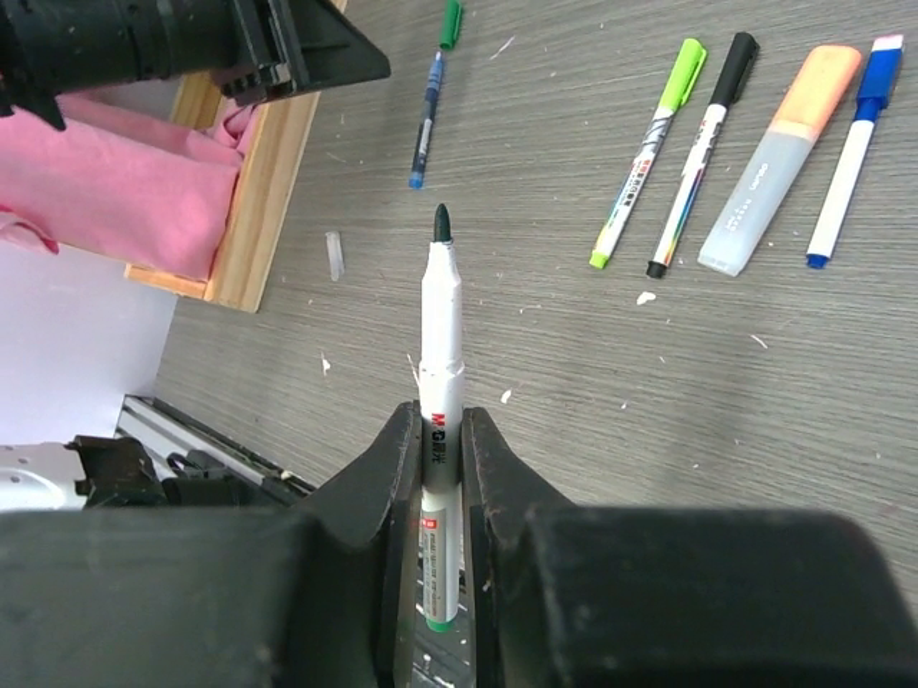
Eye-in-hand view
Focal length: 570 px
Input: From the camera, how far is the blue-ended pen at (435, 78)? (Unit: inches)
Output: 18.2 in
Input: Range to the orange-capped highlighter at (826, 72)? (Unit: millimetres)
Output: 266 mm
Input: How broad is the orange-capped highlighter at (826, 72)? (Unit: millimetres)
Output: 22 mm
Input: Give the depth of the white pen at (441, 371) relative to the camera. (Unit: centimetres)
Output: 12.1 cm
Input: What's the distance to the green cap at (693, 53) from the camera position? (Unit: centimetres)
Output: 32.0 cm
